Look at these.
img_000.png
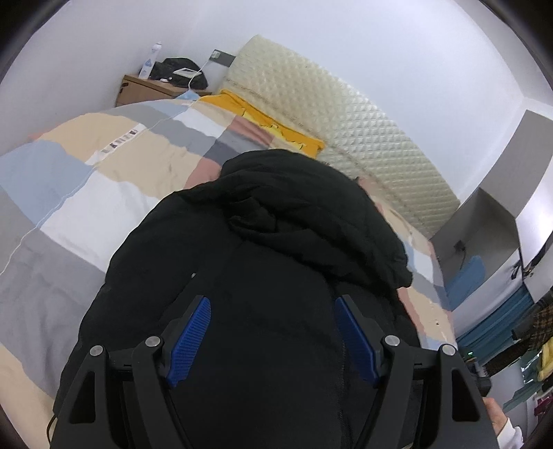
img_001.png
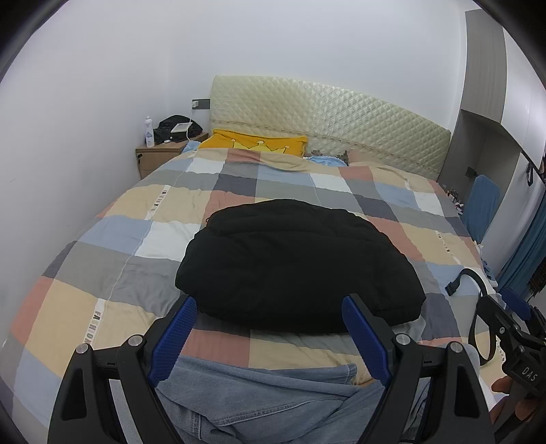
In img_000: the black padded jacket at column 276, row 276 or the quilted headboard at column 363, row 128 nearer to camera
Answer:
black padded jacket
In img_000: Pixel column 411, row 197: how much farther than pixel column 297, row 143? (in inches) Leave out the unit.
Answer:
10.9
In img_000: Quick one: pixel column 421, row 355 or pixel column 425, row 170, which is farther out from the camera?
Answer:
pixel column 425, row 170
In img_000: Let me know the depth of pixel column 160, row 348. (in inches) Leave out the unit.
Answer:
2.6
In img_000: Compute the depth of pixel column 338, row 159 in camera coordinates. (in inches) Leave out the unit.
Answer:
43.9
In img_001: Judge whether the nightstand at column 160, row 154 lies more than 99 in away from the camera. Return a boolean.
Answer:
False
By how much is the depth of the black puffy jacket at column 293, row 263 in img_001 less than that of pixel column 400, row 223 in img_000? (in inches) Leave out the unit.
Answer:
23.8
